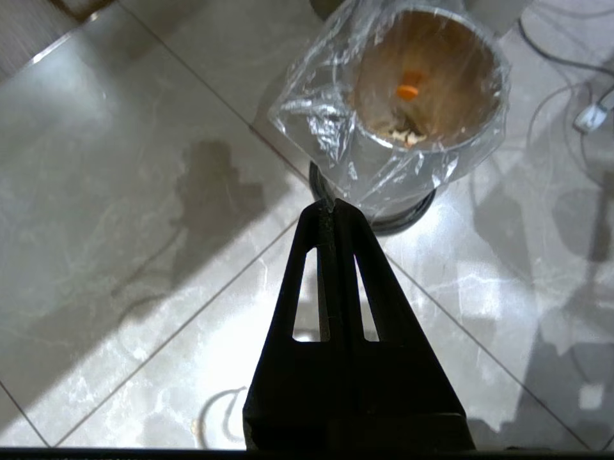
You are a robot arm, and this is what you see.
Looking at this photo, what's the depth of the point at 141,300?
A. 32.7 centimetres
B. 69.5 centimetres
B.

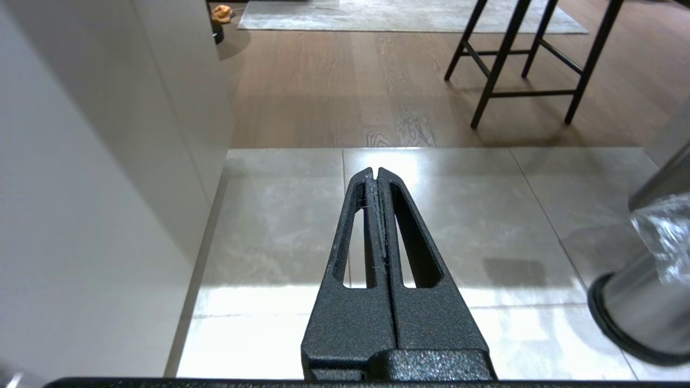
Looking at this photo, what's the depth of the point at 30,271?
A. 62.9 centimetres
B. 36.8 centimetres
B.

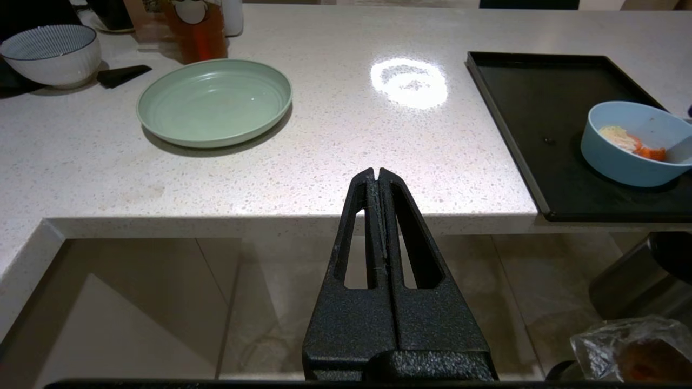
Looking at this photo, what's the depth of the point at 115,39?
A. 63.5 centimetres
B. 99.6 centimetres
A.

